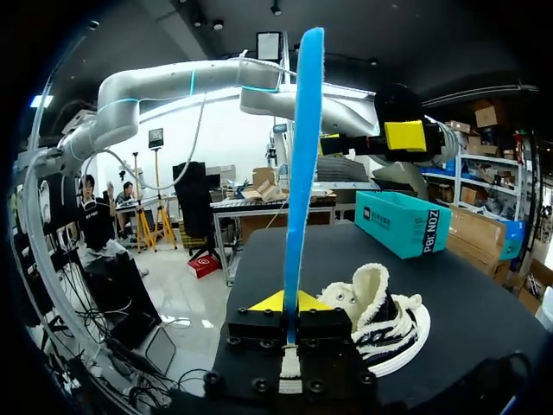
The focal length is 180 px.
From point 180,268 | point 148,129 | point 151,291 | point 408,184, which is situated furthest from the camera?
point 148,129

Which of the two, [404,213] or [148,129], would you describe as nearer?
[404,213]

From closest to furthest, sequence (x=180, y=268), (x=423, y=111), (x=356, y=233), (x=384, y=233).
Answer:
(x=423, y=111) → (x=384, y=233) → (x=356, y=233) → (x=180, y=268)

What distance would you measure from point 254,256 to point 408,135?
484 mm

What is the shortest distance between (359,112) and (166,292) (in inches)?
164.21

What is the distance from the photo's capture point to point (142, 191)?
2.400 metres

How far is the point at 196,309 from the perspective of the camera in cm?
123.1

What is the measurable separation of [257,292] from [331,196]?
123.1 cm

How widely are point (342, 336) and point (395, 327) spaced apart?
133 millimetres

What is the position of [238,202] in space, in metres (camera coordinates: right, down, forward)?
(-0.410, -0.151, 1.461)

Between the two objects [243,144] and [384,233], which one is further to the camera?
[243,144]

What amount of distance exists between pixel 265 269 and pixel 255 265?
0.036m

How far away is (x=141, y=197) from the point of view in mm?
2350

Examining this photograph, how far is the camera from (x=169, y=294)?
136.1 centimetres

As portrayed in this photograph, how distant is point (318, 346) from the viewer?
65 millimetres

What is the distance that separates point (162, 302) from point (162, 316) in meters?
0.220

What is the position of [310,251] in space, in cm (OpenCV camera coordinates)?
(6.7, 9.0, 53.8)

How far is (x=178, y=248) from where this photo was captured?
93.18 inches

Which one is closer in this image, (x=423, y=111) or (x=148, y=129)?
(x=423, y=111)

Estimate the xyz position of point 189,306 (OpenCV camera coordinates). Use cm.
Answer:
(-83.7, 72.4, 125.2)

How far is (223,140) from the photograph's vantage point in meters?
2.996

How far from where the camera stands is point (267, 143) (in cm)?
308.1

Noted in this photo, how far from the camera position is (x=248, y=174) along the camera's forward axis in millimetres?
3218
